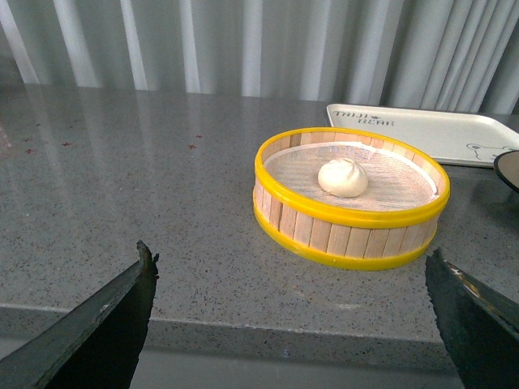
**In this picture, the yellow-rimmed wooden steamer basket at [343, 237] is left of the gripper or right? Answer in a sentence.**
In the photo, the yellow-rimmed wooden steamer basket at [343, 237] is found to the right of the gripper.

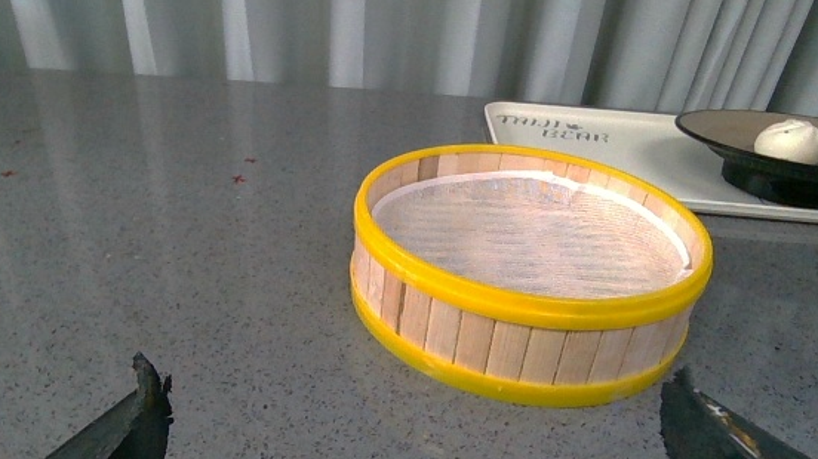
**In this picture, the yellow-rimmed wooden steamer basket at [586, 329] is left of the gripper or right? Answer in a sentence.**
In the photo, the yellow-rimmed wooden steamer basket at [586, 329] is found to the right of the gripper.

